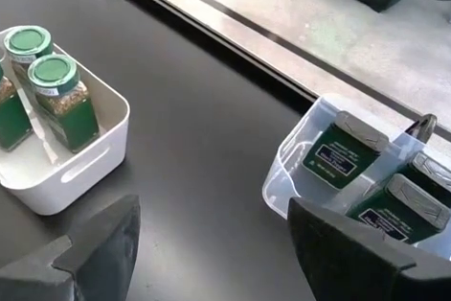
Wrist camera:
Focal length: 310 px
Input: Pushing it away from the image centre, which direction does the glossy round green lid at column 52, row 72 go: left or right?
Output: left
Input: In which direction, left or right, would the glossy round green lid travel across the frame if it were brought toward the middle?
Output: right
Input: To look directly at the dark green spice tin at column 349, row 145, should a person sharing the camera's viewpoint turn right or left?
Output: right
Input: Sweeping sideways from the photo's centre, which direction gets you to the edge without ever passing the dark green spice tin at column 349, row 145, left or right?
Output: left
